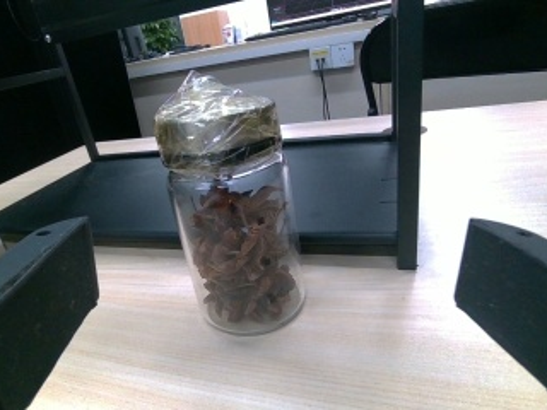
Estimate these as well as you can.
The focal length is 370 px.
Query: Is the spot at pixel (24,281) less than 3 cm out from the lens? Yes or no?
Result: No.
Query: I need to know: is the spot at pixel (388,313) nearer the camera than the spot at pixel (506,21) is? Yes or no?
Result: Yes.
Query: Is the gap between the camera and the spot at pixel (194,392) smaller than 7.7 cm? Yes or no?
Result: No.
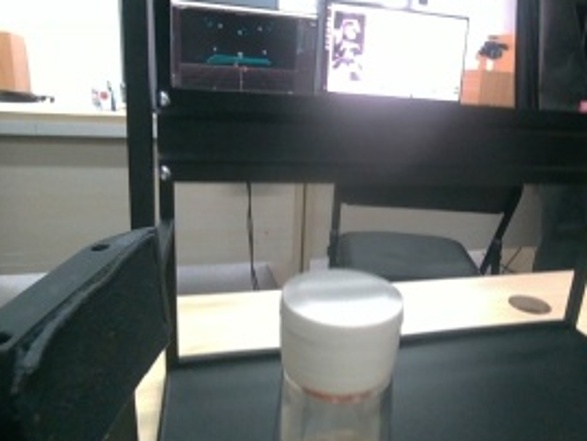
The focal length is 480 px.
Query: Is the spot at pixel (398,88) less than 300 cm out from the lens? Yes or no?
Result: Yes.
Query: I need to know: is the spot at pixel (258,228) nearer the camera than the spot at pixel (9,62) is? Yes or no?
Result: Yes.
Query: Is the gap between the camera and the spot at pixel (300,22) smaller than 150 cm? Yes or no?
Result: No.
